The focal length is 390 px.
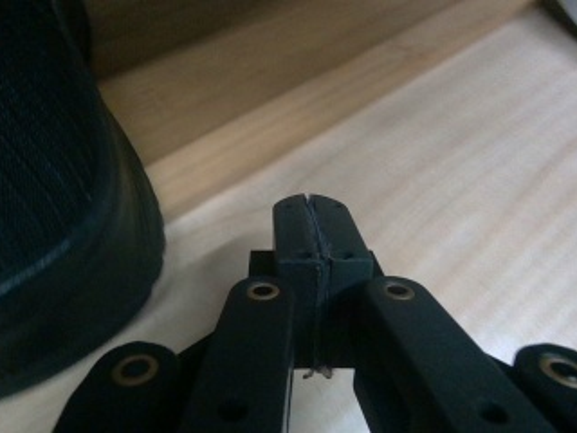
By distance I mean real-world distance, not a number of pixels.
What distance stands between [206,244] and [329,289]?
0.073 m

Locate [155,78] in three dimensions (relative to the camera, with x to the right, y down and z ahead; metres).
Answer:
(-0.061, -0.063, 0.176)

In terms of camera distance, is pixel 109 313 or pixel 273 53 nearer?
pixel 109 313

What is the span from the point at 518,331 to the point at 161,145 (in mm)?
147

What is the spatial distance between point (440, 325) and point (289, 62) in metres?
0.156

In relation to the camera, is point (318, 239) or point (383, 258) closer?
point (318, 239)

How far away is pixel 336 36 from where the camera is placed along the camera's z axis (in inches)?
7.80

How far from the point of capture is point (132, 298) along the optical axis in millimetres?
111

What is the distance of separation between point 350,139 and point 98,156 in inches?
4.26

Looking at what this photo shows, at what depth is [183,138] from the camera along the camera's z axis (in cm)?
16.0

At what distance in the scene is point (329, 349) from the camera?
0.084 metres

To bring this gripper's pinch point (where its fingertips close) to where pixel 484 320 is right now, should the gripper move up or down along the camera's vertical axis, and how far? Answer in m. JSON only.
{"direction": "down", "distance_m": 0.028}

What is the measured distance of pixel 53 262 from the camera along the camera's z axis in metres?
0.078

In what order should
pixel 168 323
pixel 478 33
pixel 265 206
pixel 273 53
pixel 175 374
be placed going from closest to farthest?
pixel 175 374, pixel 168 323, pixel 265 206, pixel 273 53, pixel 478 33

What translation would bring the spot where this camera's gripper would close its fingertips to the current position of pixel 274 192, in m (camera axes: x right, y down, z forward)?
(-0.010, -0.017, 0.041)

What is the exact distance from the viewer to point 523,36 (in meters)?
0.214

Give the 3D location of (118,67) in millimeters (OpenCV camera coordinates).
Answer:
(-80, -69, 178)

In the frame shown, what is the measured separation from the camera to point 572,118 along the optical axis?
0.610 feet

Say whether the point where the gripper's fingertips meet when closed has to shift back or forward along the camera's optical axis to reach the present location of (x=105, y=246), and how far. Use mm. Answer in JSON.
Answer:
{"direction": "back", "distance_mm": 25}

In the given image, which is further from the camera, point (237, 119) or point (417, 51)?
point (417, 51)

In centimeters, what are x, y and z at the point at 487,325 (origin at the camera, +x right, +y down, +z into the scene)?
(6.7, 3.7, 13.4)

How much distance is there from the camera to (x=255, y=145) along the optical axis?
162 mm

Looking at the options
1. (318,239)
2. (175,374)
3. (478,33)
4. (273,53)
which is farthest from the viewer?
(478,33)

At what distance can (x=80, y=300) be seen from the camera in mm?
90

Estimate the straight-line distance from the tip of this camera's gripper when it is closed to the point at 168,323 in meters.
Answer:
0.053

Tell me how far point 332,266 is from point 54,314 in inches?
2.51

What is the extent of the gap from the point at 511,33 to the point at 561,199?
0.106m
